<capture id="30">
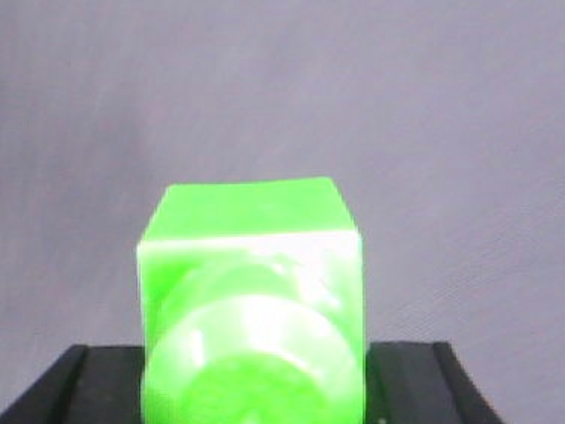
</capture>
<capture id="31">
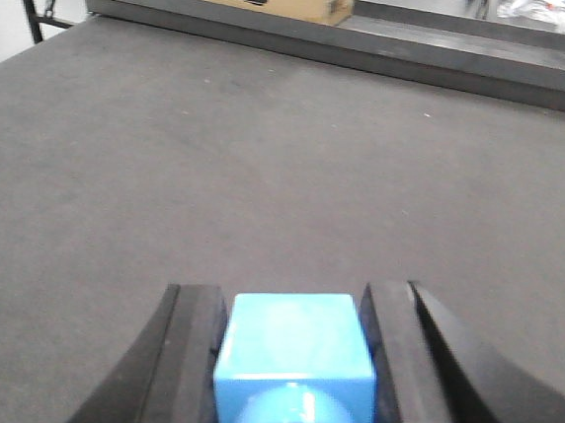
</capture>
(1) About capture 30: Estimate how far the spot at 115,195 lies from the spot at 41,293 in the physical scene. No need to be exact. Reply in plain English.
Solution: The spot at 115,195 lies at a distance from the spot at 41,293 of about 0.05 m.
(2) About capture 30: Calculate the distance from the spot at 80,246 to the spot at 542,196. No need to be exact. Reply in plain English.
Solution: The direct distance between the spot at 80,246 and the spot at 542,196 works out to 0.20 m.
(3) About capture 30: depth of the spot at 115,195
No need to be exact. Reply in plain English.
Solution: Seen from the camera, the spot at 115,195 lies at a depth of 0.31 m.
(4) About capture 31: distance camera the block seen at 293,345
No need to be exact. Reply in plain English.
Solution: In camera coordinates, the block seen at 293,345 has a depth of 0.10 m.
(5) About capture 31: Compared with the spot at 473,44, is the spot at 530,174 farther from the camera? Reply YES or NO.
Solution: NO
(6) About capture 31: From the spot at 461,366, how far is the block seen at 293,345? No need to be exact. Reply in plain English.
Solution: The real-world distance between the spot at 461,366 and the block seen at 293,345 is approximately 0.03 m.
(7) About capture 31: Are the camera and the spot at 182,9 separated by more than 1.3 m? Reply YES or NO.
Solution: NO
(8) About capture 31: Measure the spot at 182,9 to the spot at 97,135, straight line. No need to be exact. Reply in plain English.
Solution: The vector from the spot at 182,9 to the spot at 97,135 has a length of 0.42 m.
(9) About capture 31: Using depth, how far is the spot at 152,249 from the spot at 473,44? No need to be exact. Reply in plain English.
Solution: Going straight from the spot at 152,249 to the spot at 473,44 covers 0.82 m.
